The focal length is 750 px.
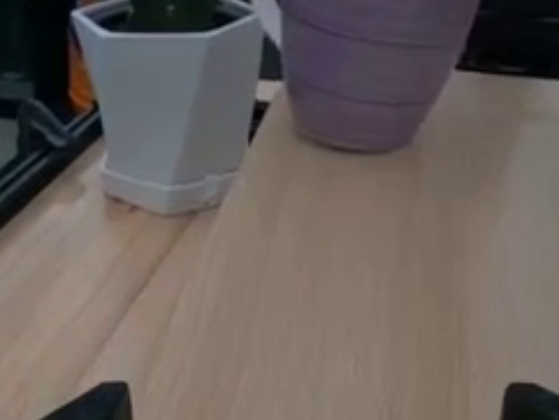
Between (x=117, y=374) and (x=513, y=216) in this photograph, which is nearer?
(x=513, y=216)

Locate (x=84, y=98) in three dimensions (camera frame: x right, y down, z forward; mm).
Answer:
(-671, -377, 2624)

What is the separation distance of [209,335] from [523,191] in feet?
0.544

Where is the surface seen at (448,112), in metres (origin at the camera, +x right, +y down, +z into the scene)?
(0.088, -0.050, 0.403)

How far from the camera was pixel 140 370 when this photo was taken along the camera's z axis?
1.400 ft

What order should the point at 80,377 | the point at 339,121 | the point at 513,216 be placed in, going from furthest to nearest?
1. the point at 80,377
2. the point at 339,121
3. the point at 513,216

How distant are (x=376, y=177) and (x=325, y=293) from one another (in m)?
0.095

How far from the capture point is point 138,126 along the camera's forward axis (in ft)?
1.841

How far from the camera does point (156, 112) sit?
551 mm

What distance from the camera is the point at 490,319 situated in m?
0.244

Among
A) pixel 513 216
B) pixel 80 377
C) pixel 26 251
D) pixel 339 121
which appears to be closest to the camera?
pixel 513 216

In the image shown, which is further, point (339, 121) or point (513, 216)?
point (339, 121)

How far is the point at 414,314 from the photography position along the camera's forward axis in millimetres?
244

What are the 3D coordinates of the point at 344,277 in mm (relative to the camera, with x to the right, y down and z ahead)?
(23, 24, 262)

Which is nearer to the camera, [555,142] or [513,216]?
[513,216]

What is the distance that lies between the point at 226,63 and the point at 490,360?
36.9 cm

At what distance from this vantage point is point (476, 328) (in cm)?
23.9

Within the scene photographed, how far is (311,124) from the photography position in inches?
14.03

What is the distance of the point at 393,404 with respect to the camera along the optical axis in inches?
8.08

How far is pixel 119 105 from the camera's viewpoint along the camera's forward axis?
557 mm

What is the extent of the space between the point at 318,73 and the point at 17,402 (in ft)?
0.782

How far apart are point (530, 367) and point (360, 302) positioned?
5.7 centimetres

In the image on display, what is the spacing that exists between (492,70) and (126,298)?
13.26 inches
